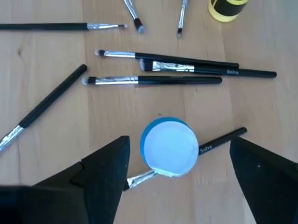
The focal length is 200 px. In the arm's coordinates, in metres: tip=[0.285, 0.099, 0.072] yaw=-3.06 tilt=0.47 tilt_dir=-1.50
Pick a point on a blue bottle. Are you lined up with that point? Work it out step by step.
Blue bottle: at (168, 148)
Going straight down, the gripper lands at: (183, 145)
Gap right in the picture ≈ -0.007 m
Gap up in the picture ≈ 0.000 m
Picture right, in the arm's axes = (cos(yaw), sin(yaw)) = (cos(-3.06), sin(-3.06)) = (-0.997, -0.082)
Picture up, in the arm's axes = (-sin(yaw), cos(yaw)) = (0.082, -0.997)
Move = gap right * picture right + gap up * picture up = -0.007 * (-0.997, -0.082) + 0.000 * (0.082, -0.997) = (0.007, 0.001) m
New position = tip + move = (0.285, 0.099) + (0.007, 0.001) = (0.292, 0.100) m
Distance to move = sqrt(0.007^2 + 0.001^2) = 0.007 m
Lined up (within 0.02 m)? 0.007 < 0.02, so yes
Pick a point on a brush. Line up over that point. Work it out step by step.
Brush: at (215, 143)
Going straight down, the gripper lands at: (183, 145)
Gap right in the picture ≈ 0.040 m
Gap up in the picture ≈ -0.003 m
Picture right, in the arm's axes = (cos(yaw), sin(yaw)) = (cos(-3.06), sin(-3.06)) = (-0.997, -0.082)
Picture up, in the arm's axes = (-sin(yaw), cos(yaw)) = (0.082, -0.997)
Move = gap right * picture right + gap up * picture up = 0.040 * (-0.997, -0.082) + (-0.003) * (0.082, -0.997) = (-0.040, 0.000) m
New position = tip + move = (0.285, 0.099) + (-0.040, 0.000) = (0.245, 0.099) m
Distance to move = sqrt((-0.040)^2 + 0.000^2) = 0.040 m
Already lined up (within 0.02 m)? 0.040 >= 0.02, so no
